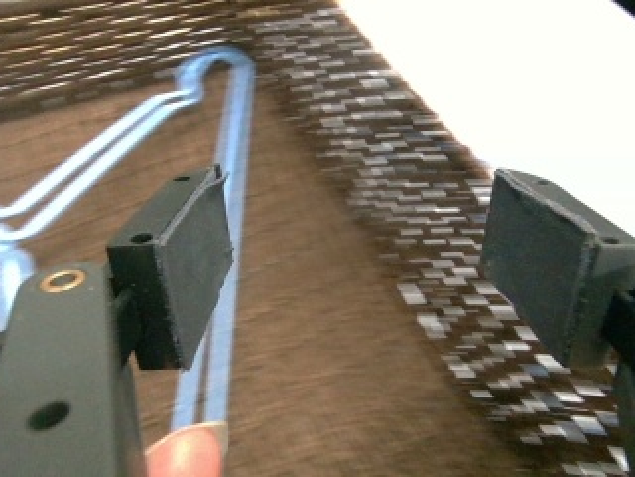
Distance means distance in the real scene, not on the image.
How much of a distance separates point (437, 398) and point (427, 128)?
0.492 feet

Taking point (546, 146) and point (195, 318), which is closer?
point (195, 318)

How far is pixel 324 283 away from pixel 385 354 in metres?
0.06

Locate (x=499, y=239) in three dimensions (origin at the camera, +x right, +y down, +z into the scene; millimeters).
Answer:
(48, 0, 111)

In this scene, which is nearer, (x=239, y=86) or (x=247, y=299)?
(x=247, y=299)

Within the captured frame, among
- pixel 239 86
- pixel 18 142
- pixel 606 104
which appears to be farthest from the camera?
pixel 606 104

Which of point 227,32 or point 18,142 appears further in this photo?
point 227,32

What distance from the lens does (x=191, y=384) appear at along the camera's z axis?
22.5 centimetres

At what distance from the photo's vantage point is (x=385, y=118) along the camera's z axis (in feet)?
0.74

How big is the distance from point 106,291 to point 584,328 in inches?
3.48

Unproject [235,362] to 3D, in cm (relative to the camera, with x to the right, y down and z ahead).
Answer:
(-4.4, 6.7, 23.4)

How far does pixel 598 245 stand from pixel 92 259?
0.829 feet

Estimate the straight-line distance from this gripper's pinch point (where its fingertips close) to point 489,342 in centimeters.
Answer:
14.7

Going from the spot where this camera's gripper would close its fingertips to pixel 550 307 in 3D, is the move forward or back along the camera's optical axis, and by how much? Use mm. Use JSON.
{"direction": "back", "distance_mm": 18}

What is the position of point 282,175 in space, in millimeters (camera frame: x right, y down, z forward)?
(-24, -44, 307)

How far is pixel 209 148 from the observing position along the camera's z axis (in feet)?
1.01

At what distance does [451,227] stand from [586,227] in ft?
0.43

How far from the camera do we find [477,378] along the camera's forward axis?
9.31 inches

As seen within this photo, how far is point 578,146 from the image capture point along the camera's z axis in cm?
39.1

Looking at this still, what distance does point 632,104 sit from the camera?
1.456ft

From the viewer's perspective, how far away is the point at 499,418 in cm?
23.1

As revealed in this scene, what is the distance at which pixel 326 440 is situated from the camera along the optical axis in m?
0.22

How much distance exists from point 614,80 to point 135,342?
1.840ft

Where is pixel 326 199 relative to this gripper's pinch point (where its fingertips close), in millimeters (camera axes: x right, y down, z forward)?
(-2, -23, 196)

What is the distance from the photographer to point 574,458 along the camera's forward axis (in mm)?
193

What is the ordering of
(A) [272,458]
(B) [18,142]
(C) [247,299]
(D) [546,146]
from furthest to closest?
(D) [546,146] → (B) [18,142] → (C) [247,299] → (A) [272,458]

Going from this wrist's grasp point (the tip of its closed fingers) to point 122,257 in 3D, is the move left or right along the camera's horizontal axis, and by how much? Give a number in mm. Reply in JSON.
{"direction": "left", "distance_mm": 44}
